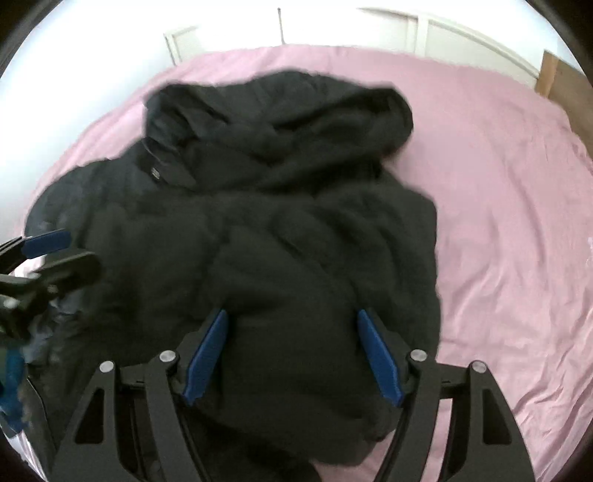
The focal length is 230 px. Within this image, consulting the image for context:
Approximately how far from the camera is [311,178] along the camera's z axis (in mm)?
220

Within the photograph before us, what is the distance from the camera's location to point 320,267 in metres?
0.124

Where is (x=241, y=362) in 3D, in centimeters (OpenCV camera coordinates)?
(-2.5, 5.5, 10.0)

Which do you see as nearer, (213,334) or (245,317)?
(213,334)

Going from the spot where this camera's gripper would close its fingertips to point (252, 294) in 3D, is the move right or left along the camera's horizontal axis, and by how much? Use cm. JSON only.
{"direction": "left", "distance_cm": 2.2}

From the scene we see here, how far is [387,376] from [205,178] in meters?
0.274

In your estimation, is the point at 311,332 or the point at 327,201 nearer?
the point at 311,332

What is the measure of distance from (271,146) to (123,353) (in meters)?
0.261

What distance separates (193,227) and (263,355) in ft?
0.301

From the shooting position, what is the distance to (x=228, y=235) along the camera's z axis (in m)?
0.133

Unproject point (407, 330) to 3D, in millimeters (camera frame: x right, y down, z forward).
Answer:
(64, 46, 112)

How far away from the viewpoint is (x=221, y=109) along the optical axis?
29.7 cm

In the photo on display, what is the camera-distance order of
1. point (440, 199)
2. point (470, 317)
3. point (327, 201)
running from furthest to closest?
point (440, 199), point (470, 317), point (327, 201)

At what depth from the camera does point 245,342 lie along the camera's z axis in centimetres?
10.5

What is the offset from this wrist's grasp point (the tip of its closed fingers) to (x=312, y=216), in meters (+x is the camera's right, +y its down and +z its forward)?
(0.010, -0.056, 0.006)

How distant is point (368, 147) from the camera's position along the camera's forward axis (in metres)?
0.191

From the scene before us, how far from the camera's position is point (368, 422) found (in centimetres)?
9.1

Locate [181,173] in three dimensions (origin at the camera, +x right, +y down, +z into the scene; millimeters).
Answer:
(-142, -97, 254)

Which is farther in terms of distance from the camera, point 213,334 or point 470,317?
point 470,317

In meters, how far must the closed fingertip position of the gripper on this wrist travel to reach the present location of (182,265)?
0.074

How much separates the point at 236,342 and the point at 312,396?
4.7cm

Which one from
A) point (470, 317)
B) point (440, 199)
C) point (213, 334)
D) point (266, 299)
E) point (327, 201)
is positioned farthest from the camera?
point (440, 199)

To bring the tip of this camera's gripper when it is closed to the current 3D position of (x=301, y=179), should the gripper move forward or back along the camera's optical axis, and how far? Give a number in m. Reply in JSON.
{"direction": "forward", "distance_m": 0.093}

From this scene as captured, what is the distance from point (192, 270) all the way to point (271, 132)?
0.207 m

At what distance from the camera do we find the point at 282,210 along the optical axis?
13.9cm

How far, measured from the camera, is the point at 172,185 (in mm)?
248

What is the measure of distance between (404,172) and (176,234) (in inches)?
10.96
